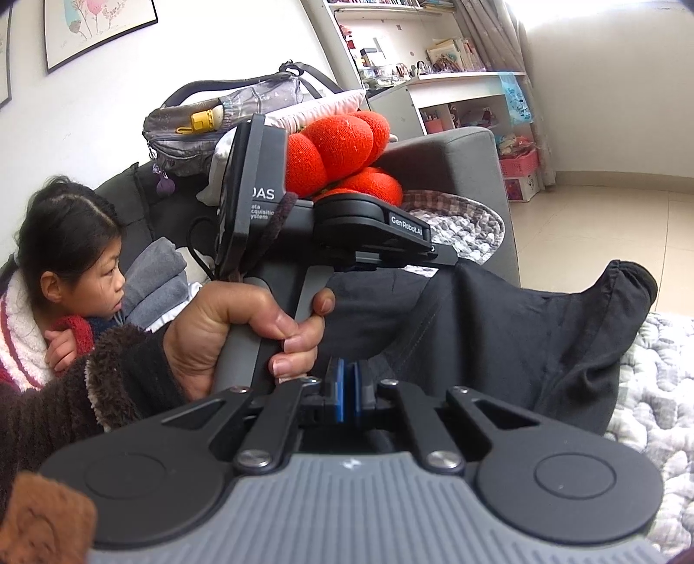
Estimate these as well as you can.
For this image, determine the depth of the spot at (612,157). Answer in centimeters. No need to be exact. 123 cm
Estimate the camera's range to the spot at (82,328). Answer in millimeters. 324 mm
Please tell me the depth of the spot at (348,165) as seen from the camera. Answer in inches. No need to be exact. 22 in
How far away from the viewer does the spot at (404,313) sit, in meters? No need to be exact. 0.28 m
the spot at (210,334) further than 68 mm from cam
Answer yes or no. Yes
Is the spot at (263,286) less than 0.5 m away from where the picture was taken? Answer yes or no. Yes
